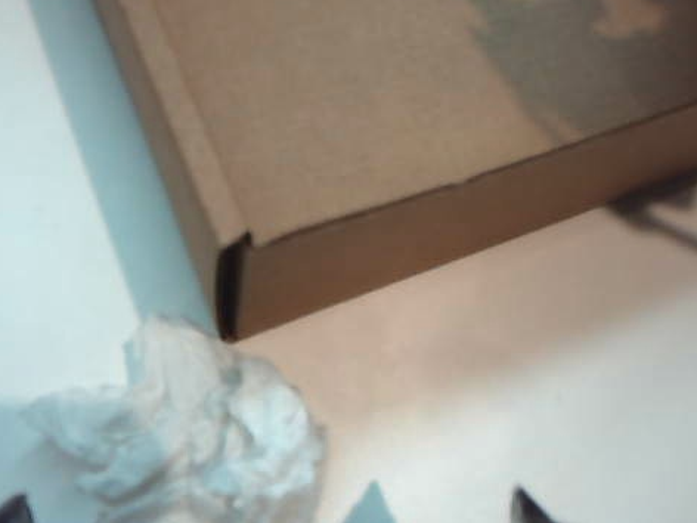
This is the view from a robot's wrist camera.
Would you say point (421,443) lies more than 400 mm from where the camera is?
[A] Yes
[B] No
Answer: B
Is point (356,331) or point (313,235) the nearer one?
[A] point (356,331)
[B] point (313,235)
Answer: B
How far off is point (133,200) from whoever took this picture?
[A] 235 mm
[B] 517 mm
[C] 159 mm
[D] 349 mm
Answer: C
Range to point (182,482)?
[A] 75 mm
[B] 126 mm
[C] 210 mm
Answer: B
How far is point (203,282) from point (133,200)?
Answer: 33 mm
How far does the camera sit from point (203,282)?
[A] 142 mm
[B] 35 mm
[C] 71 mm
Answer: A
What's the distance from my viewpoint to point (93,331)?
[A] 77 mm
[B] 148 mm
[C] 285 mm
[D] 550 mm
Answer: B
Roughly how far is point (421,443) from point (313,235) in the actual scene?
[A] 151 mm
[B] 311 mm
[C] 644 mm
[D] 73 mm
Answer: D
